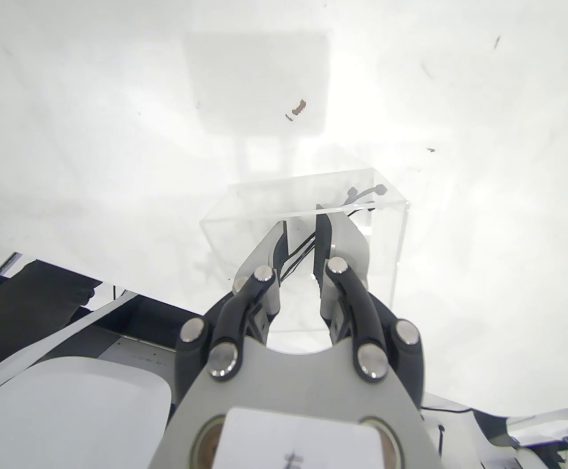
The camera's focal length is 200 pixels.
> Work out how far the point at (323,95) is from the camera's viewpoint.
3.9 inches
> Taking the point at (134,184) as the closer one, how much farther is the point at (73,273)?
14.2 inches
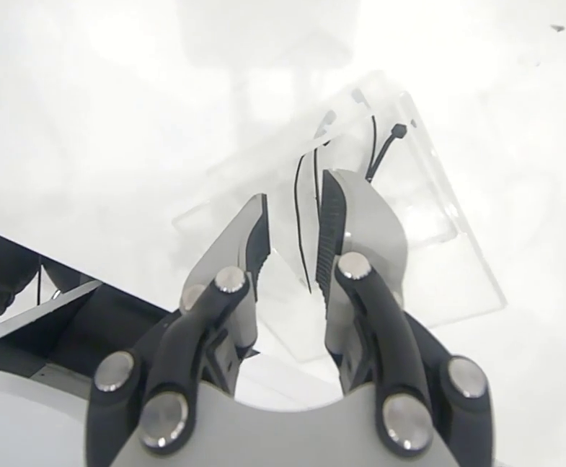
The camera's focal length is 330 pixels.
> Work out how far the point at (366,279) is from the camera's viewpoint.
3.4 inches
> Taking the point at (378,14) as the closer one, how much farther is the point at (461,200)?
1.5 inches
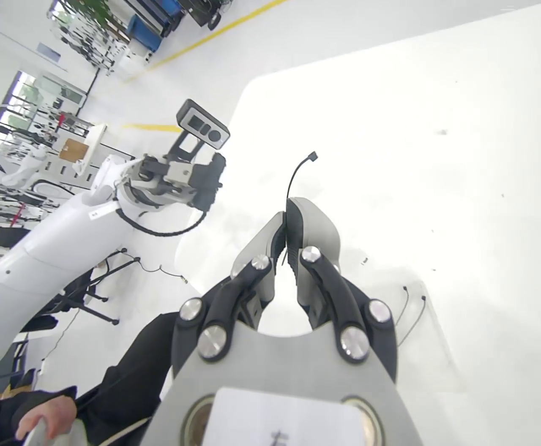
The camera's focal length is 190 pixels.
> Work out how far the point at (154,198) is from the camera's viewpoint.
9.7 inches
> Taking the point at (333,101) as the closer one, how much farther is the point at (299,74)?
3.4 inches
